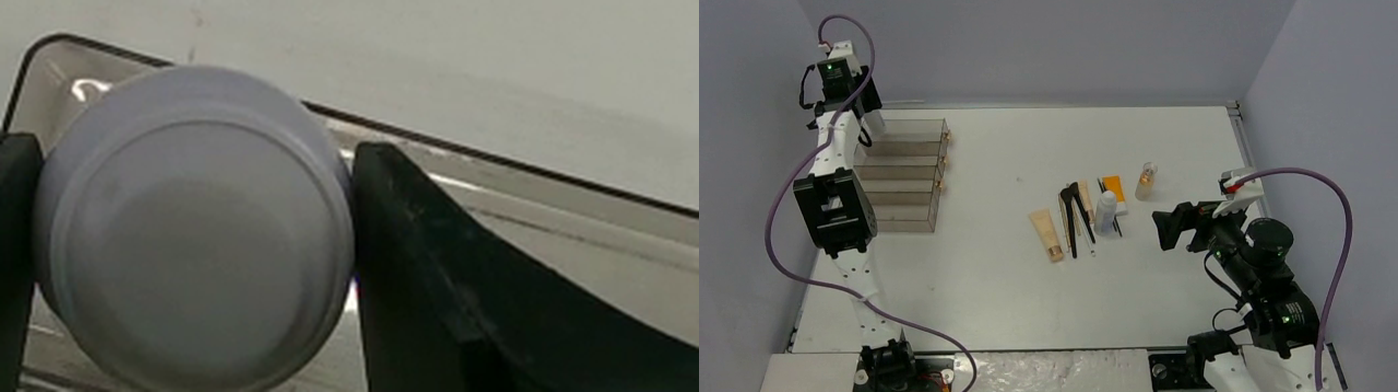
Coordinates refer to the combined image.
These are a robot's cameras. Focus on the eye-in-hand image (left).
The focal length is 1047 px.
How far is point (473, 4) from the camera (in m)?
0.318
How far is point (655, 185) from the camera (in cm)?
31.0
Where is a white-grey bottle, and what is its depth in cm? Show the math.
Pixel: (198, 236)
Endpoints: (36, 234), (353, 234)
Apparent span = 353 − 36 = 317 px
True span ≈ 3.6 cm
Distance from the camera = focal length × true span / apparent span = 1047 × 3.6 / 317 = 11.9 cm
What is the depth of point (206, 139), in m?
0.114
